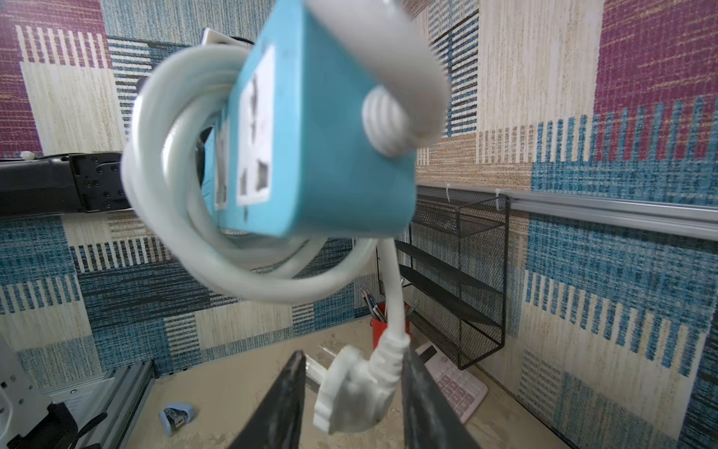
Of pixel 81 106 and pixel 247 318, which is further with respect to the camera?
pixel 247 318

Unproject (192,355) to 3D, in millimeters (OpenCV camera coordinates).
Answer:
(-452, 345, 702)

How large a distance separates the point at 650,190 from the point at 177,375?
940 mm

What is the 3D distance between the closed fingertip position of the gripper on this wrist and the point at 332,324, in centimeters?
80.6

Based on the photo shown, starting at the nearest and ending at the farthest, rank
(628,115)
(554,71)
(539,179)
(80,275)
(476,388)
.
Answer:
(628,115) → (554,71) → (539,179) → (476,388) → (80,275)

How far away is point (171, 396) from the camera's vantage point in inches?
21.79

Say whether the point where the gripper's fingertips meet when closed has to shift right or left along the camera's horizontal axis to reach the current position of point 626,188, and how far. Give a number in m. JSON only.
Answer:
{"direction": "right", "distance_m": 0.368}

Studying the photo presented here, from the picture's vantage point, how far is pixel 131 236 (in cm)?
60.6

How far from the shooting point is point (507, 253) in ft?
1.577

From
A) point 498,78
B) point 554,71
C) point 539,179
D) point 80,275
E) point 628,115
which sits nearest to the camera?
point 628,115

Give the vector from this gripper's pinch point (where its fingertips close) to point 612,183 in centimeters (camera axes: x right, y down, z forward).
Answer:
(36.3, -10.1, 26.0)

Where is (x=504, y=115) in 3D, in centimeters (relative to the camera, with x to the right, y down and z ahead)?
(28.5, -18.9, 48.1)

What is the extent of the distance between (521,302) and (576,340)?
0.097 meters

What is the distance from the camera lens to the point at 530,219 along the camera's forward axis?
0.470 metres

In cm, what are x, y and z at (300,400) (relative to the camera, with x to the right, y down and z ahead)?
(-1.8, 5.5, 8.4)

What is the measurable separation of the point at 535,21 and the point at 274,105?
0.535 meters

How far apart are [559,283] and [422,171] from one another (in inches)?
16.11

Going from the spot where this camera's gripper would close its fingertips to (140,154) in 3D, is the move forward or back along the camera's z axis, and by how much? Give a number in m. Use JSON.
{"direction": "back", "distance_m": 0.021}

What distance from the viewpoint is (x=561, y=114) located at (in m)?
0.397

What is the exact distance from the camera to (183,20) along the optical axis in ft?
1.862

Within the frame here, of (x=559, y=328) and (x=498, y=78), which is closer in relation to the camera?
(x=559, y=328)

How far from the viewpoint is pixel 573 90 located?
37.8cm

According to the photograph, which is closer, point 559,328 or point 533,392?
point 559,328

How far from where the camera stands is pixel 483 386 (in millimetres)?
526

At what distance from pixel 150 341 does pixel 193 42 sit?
0.700 metres

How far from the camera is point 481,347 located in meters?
0.557

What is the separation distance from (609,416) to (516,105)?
494mm
